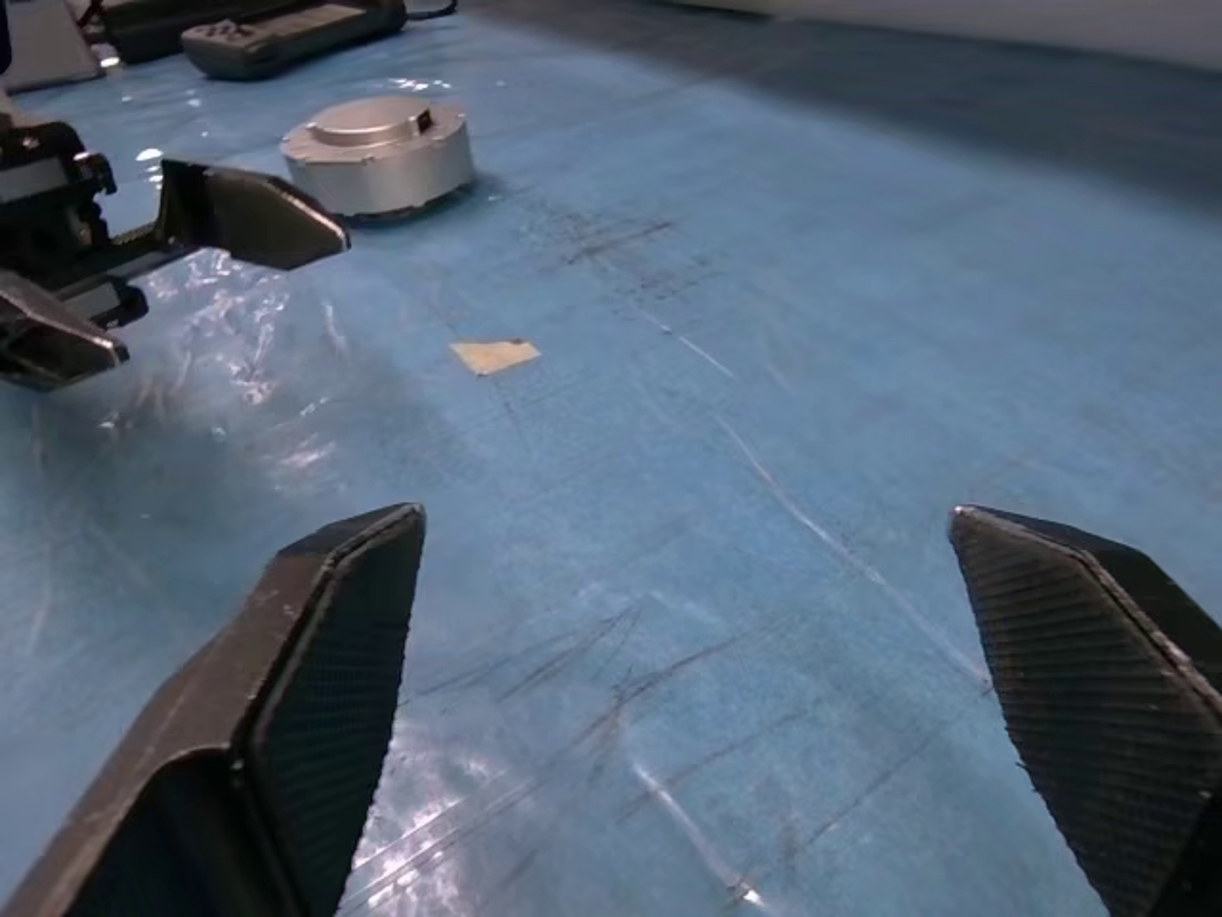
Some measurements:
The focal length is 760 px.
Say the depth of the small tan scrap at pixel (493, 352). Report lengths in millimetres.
Close to 273mm.
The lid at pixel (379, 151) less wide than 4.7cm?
no
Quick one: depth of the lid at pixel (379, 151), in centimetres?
It's 35.6cm away.
